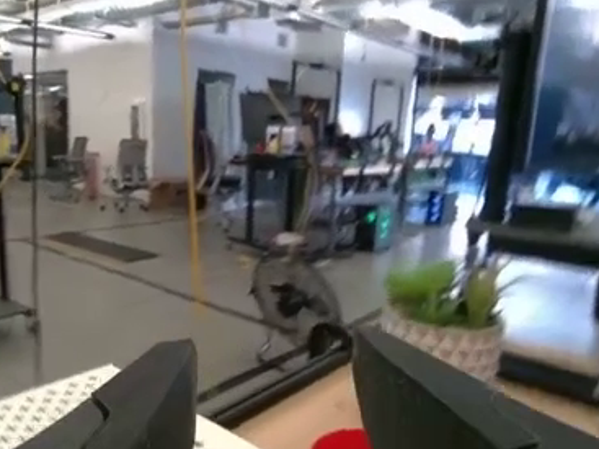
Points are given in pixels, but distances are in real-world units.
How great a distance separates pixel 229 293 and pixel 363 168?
1870 mm

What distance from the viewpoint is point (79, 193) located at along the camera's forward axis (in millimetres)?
5010

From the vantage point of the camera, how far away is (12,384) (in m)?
2.072

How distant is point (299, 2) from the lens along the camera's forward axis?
482.6 cm

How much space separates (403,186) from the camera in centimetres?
480.5

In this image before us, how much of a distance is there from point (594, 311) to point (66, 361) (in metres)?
2.275

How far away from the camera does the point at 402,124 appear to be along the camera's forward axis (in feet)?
16.162

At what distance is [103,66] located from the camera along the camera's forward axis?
4966mm

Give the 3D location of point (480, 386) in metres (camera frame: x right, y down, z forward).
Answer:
(0.026, 0.024, 0.080)

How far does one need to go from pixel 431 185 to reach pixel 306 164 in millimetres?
1251

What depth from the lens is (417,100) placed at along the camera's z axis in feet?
15.702

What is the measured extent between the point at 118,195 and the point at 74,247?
94.8cm

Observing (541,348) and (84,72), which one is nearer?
(541,348)

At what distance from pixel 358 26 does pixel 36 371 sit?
3914mm

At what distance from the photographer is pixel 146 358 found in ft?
0.287

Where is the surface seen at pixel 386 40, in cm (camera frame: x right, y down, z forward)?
(72.5, -159.9, 484.6)

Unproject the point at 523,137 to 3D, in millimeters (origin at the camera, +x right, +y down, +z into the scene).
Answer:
(402, -156, 1044)

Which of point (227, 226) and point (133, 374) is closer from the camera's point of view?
point (133, 374)

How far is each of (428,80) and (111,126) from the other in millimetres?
2958

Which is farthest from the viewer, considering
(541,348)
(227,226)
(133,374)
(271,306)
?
(227,226)

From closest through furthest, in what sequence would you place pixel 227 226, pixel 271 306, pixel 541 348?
pixel 541 348
pixel 271 306
pixel 227 226

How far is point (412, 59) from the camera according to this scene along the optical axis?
4.873 metres

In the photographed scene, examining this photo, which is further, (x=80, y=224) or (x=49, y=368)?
(x=80, y=224)
